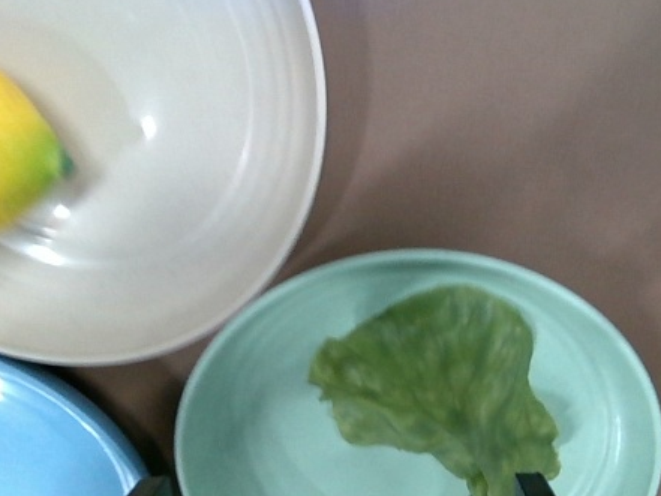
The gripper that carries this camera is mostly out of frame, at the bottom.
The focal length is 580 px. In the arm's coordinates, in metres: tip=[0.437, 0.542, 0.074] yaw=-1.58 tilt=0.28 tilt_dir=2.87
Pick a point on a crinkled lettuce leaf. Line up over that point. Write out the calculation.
Crinkled lettuce leaf: at (429, 375)
Where the gripper would land: (366, 366)
Gap right in the picture ≈ 0.024 m
Gap up in the picture ≈ -0.002 m
Picture right, in the arm's axes = (cos(yaw), sin(yaw)) = (cos(-1.58), sin(-1.58)) = (-0.009, -1.000)
Picture up, in the arm's axes = (-sin(yaw), cos(yaw)) = (1.000, -0.009)
Move = gap right × picture right + gap up × picture up = 0.024 × (-0.009, -1.000) + (-0.002) × (1.000, -0.009) = (-0.002, -0.024) m
Target = tip + move = (0.437, 0.542) + (-0.002, -0.024) = (0.435, 0.518) m
Distance to move = √((-0.002)² + (-0.024)²) = 0.024 m
Lined up to begin with (within 0.02 m)? 0.024 ≥ 0.02, so no
